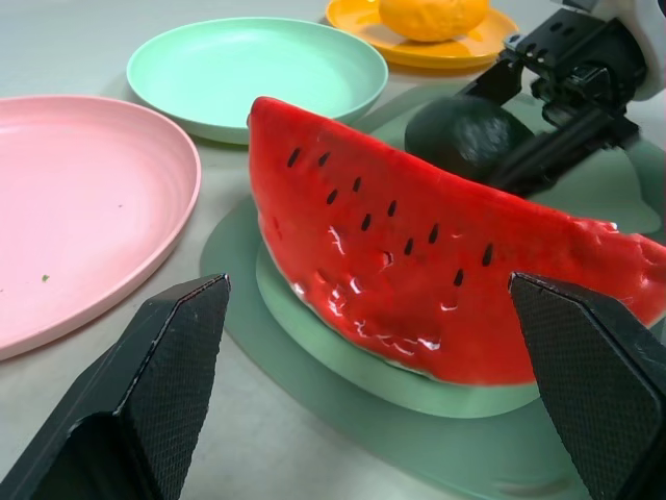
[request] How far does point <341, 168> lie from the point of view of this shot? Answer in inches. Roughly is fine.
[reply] 6 in.
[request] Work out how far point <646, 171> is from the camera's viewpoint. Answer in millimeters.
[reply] 279 mm.
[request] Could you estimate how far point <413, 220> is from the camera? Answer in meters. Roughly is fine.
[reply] 0.14 m.
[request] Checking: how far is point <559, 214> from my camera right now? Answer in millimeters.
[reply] 119 mm.
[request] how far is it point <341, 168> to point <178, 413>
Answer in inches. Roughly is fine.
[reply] 4 in.
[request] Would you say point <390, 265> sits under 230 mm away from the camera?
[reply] Yes.
